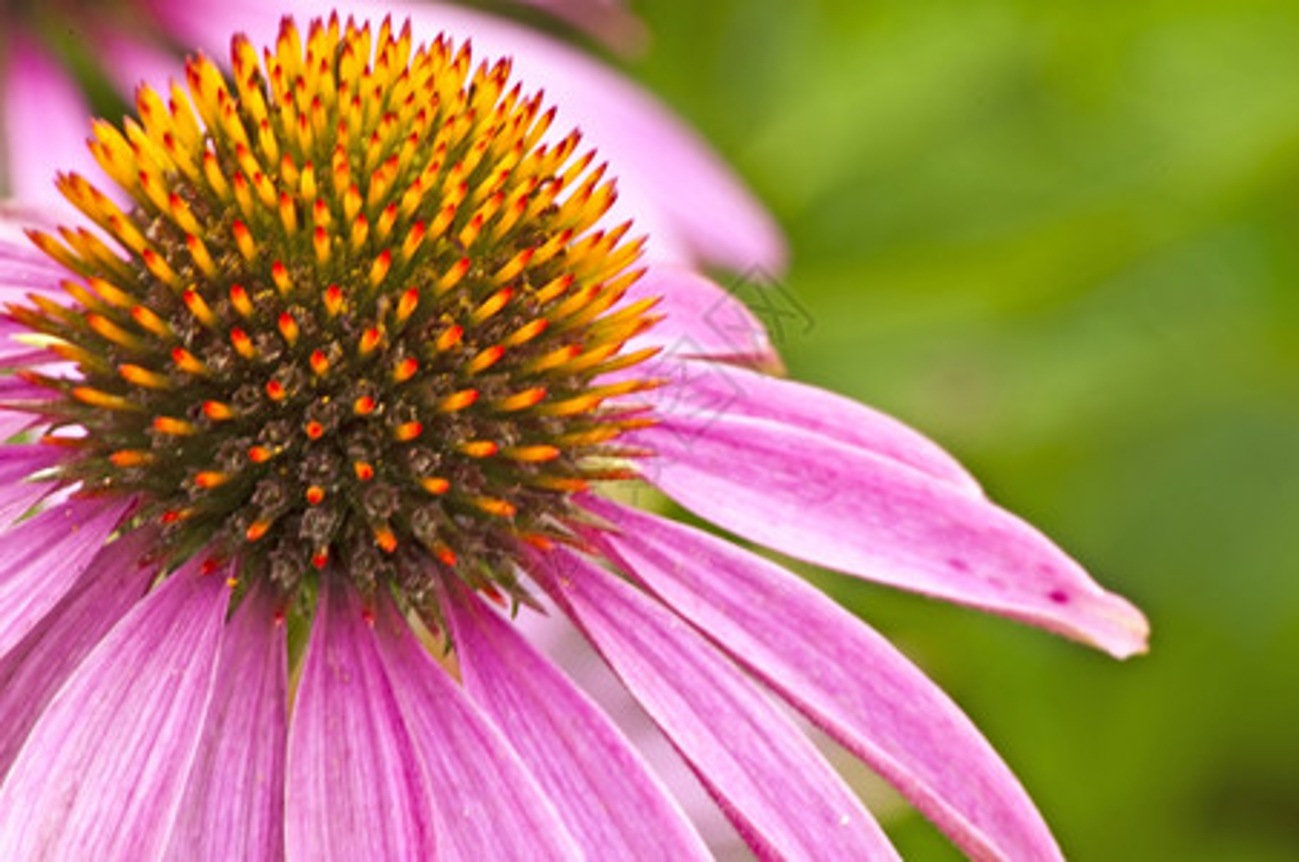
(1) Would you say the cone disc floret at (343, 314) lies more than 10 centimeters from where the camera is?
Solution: Yes
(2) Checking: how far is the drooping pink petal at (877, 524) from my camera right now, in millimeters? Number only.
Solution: 187
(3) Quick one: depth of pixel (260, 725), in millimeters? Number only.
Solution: 175
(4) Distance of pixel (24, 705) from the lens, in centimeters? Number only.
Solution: 17.5
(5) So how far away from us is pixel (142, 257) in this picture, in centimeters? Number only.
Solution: 18.6
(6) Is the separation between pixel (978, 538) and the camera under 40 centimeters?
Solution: Yes
